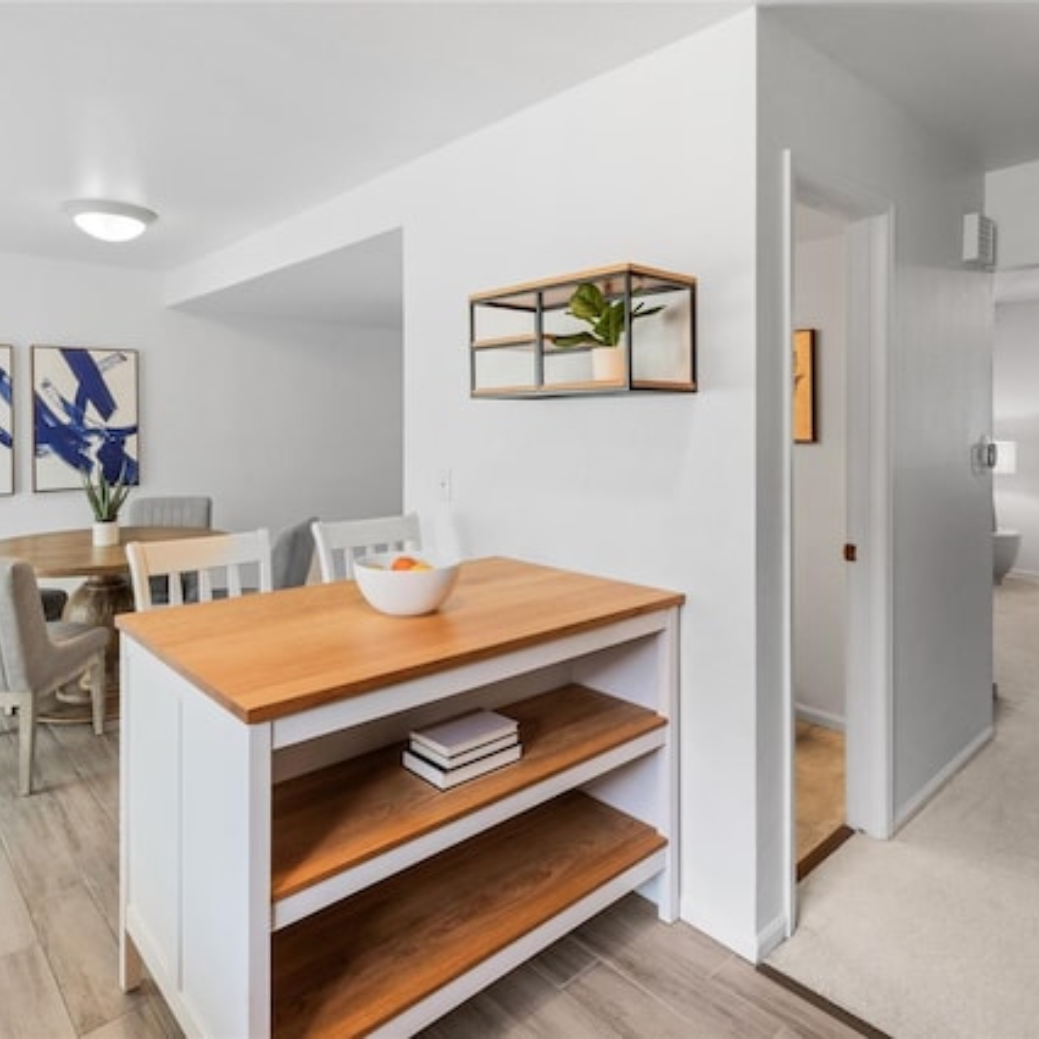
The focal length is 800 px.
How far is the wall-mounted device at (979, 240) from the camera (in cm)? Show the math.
Opposite edges: (979, 212), (979, 268)
Real size: about 21.2 cm
Size in pixels = 268 - 212 = 56 px
Distance from the camera = focal length * real size / size in pixels = 800 * 21.2 / 56 = 302.9 cm
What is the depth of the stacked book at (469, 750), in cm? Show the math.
Opposite edges: (402, 765), (519, 727)
Real size: about 28.7 cm
Size in pixels = sqrt((519 - 402)^2 + (765 - 727)^2) = 123 px
Distance from the camera = focal length * real size / size in pixels = 800 * 28.7 / 123 = 186.7 cm
